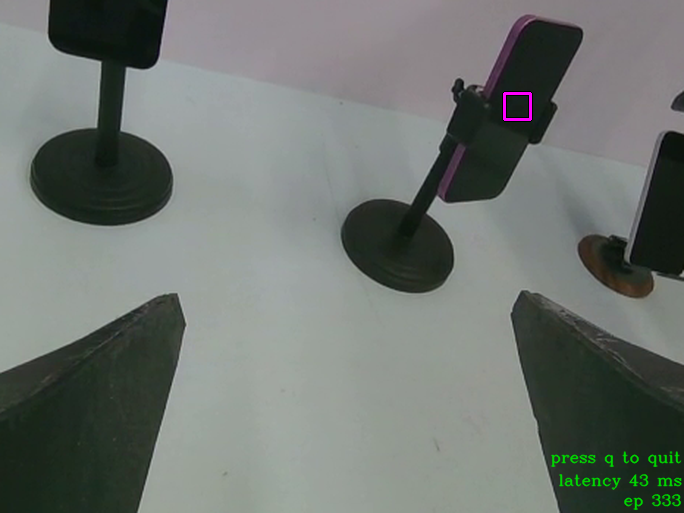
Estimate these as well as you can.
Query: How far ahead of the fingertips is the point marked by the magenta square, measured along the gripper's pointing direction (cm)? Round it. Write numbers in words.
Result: twenty-four centimetres
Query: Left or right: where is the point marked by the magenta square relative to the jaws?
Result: right
